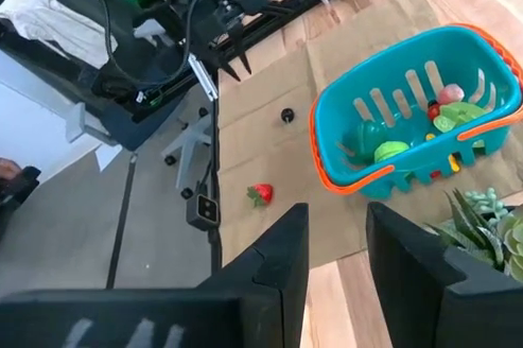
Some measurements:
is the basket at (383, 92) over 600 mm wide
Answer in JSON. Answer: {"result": false}
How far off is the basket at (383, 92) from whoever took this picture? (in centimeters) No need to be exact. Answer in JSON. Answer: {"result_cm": 48}
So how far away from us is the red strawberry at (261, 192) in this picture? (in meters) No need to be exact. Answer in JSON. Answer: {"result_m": 0.54}
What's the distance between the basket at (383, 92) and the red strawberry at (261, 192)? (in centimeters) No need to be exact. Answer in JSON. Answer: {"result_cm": 24}
